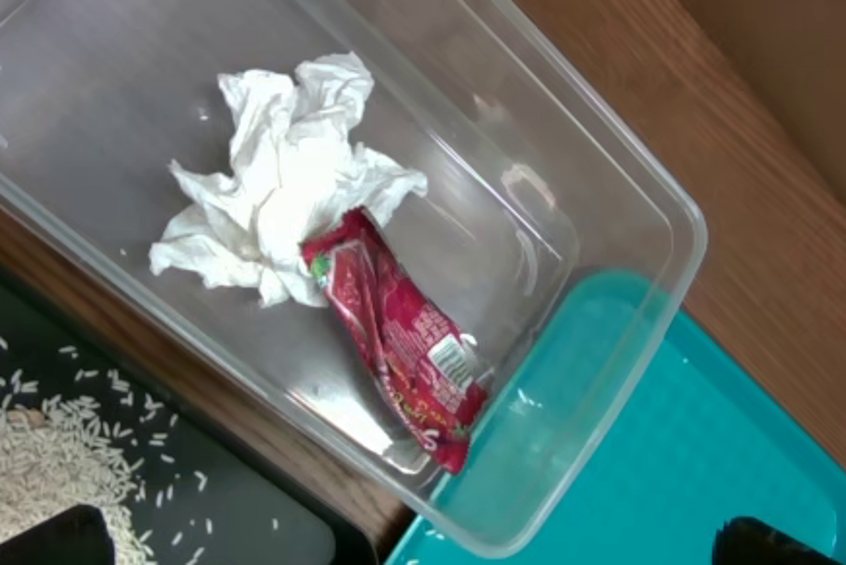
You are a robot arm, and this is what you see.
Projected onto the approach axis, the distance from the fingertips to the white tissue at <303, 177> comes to 20 cm.
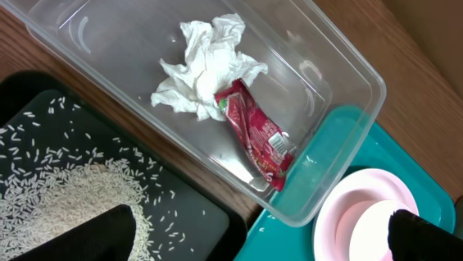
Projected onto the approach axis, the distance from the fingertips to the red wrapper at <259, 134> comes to 20 cm.
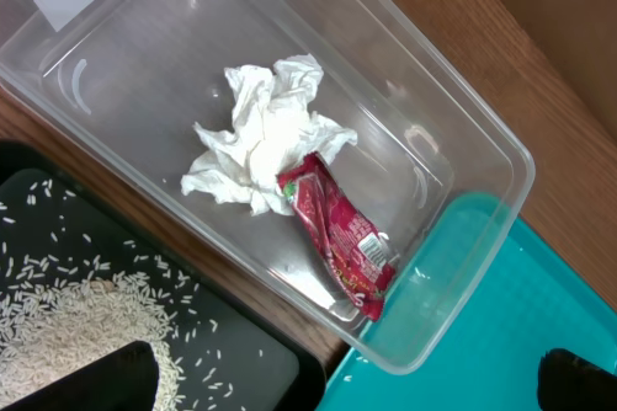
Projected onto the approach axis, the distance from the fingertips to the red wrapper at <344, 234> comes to 20 cm.
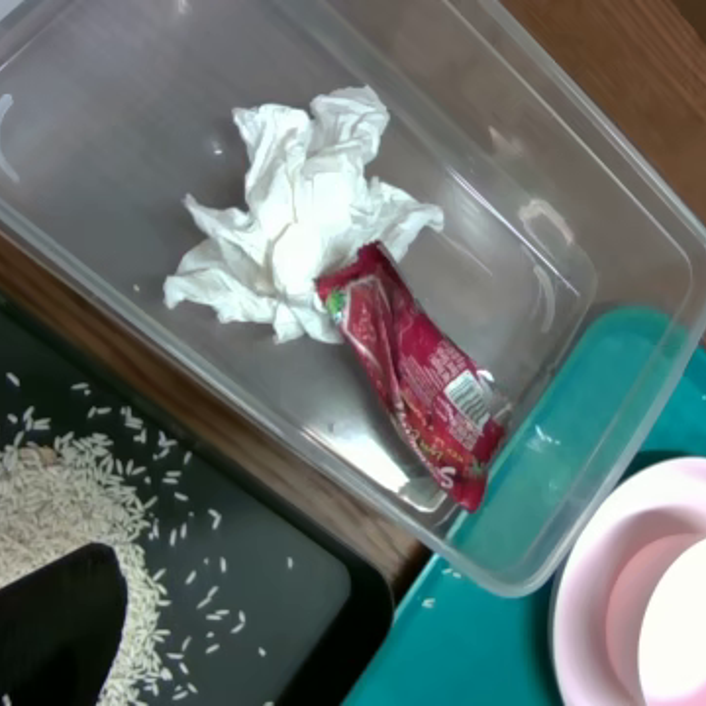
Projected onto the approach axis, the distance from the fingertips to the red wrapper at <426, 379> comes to 20 cm.
